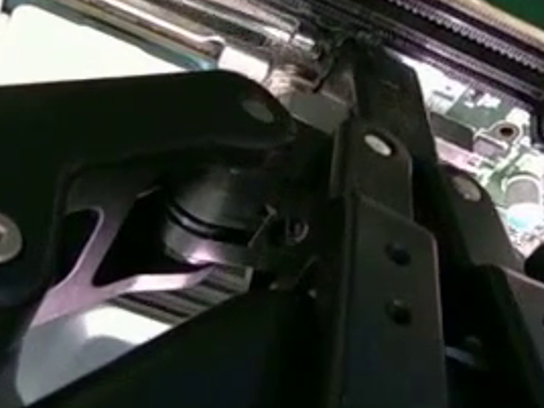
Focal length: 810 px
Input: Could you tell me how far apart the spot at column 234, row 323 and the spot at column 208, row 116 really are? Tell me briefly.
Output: approx 33 millimeters
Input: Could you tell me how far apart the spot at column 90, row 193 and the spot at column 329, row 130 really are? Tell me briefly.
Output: approx 46 millimeters
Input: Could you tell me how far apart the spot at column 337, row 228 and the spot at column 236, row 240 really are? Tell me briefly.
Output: approx 23 millimeters
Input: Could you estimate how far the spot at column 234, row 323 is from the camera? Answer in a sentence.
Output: It's 85 millimeters away.
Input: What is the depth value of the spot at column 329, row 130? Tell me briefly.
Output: Roughly 127 millimeters from the viewpoint.
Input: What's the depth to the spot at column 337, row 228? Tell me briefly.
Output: Roughly 96 millimeters.
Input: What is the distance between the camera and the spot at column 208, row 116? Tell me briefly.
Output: Roughly 108 millimeters.
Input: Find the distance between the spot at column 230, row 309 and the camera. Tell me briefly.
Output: Depth: 87 millimeters.
